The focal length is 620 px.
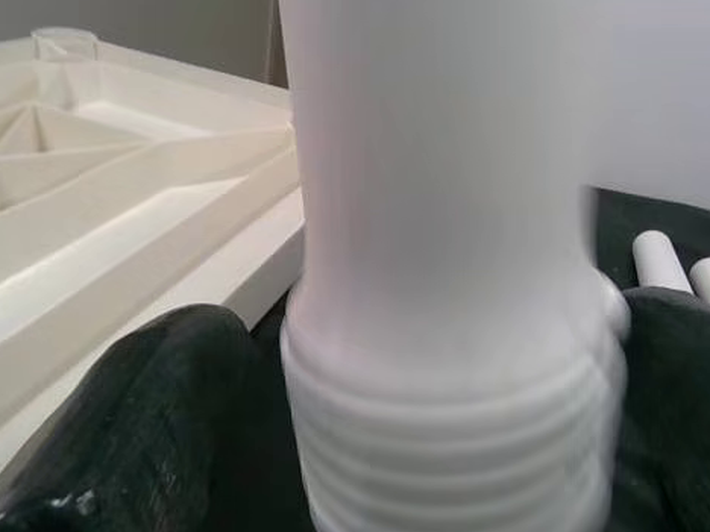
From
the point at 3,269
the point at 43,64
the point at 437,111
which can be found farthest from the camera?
the point at 43,64

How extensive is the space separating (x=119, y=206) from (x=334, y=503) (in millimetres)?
306

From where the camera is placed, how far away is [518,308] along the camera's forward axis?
0.220 ft

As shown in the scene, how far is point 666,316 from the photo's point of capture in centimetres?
7.6

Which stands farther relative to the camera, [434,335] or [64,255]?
[64,255]

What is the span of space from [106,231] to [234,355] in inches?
10.65

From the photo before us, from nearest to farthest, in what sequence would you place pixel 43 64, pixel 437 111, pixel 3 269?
1. pixel 437 111
2. pixel 3 269
3. pixel 43 64

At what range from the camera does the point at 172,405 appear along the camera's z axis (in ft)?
0.229

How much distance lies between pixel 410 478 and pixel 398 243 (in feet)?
0.084

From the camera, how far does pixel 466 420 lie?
6.5cm

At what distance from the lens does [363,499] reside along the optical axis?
0.071 m

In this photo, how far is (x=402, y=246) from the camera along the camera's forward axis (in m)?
0.064

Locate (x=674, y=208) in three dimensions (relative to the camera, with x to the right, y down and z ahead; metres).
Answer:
(0.256, -0.047, 0.485)

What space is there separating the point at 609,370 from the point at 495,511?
0.022 metres

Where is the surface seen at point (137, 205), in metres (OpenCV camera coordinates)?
(-0.125, -0.035, 0.355)

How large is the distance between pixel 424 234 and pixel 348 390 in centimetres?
2.0

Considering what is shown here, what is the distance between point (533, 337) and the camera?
0.068 meters

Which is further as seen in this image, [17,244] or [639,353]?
[17,244]

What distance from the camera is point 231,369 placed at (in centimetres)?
8.0

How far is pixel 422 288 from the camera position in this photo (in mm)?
64

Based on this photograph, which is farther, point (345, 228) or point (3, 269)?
point (3, 269)

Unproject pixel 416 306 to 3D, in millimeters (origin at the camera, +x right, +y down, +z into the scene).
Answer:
(7, 4, 65)
